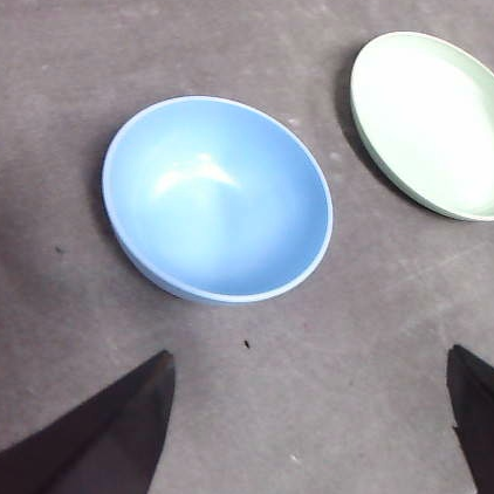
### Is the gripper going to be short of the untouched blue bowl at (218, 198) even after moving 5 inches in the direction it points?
yes

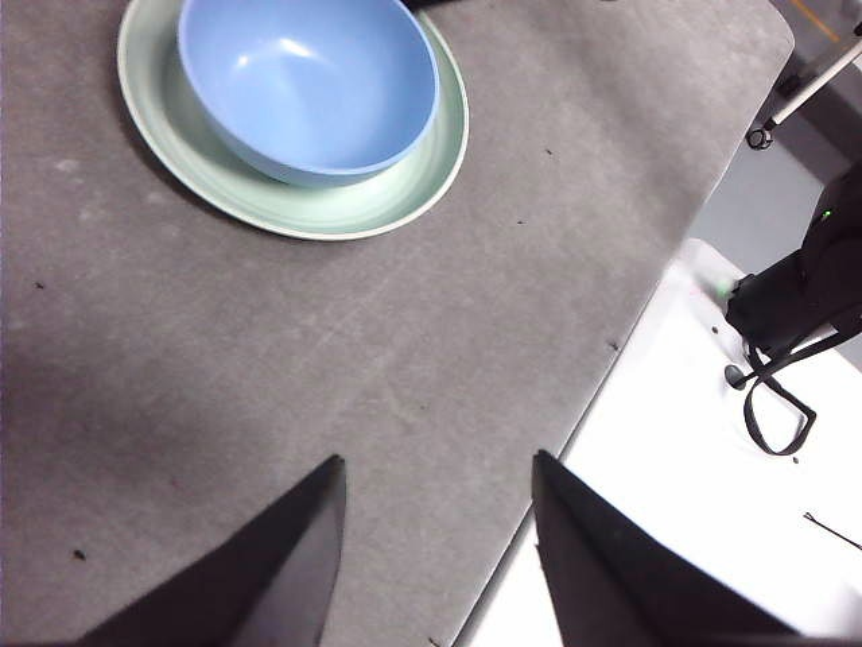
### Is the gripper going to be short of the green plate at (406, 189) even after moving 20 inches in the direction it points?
no

